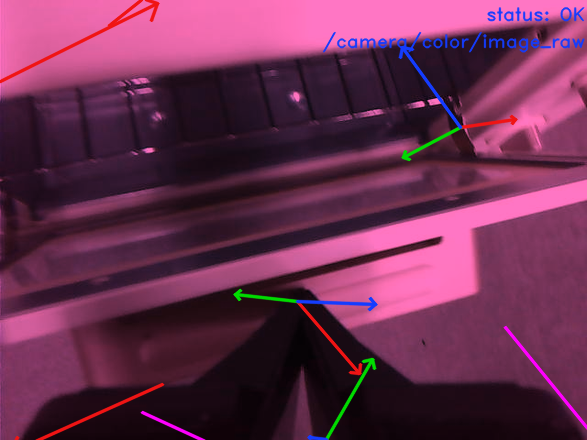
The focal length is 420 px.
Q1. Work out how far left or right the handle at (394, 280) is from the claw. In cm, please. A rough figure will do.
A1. right 3

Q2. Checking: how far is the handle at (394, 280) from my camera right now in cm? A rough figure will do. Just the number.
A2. 16

